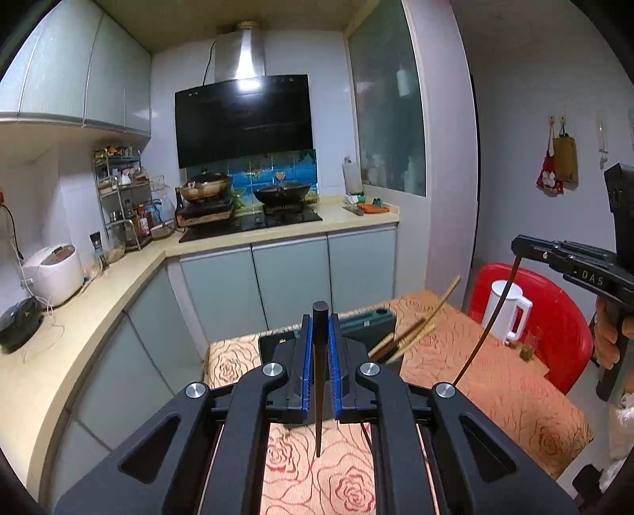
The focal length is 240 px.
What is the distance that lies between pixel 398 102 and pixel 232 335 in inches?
58.80

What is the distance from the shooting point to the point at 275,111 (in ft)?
4.112

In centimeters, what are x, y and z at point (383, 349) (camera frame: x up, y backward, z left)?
(-11.5, -30.3, -8.9)

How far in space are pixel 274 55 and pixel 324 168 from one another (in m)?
0.914

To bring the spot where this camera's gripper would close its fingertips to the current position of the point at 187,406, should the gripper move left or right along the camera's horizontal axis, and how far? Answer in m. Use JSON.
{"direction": "left", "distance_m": 0.039}

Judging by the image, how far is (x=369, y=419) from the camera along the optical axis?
0.211ft

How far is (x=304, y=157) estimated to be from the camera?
1516mm

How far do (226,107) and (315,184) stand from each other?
0.790m

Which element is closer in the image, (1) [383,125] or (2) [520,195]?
(1) [383,125]

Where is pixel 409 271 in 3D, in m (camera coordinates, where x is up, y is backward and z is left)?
(-0.046, -1.188, -0.479)

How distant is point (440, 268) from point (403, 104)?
2.629 ft

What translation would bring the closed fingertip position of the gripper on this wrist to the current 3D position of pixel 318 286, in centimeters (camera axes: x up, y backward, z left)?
(-8.5, -112.6, -1.3)

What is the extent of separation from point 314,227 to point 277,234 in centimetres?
17.4

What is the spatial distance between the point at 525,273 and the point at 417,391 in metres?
1.045

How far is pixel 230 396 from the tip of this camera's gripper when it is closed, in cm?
6.8

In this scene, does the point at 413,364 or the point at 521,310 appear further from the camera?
the point at 521,310

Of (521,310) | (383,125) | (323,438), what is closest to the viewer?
(323,438)

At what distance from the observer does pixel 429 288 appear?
1085 mm

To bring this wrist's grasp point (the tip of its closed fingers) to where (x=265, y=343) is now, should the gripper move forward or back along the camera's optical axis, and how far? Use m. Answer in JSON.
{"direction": "forward", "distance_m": 0.206}

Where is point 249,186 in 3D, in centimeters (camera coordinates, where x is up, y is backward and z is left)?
(50.1, -150.5, 43.7)

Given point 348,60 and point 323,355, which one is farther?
point 348,60

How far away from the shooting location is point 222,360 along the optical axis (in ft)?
1.653

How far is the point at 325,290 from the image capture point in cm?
127.5

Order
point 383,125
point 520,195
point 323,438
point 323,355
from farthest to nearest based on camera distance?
point 520,195
point 383,125
point 323,438
point 323,355

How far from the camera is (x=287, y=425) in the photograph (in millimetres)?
342

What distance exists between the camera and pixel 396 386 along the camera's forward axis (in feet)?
0.223

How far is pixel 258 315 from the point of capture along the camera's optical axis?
48.89 inches
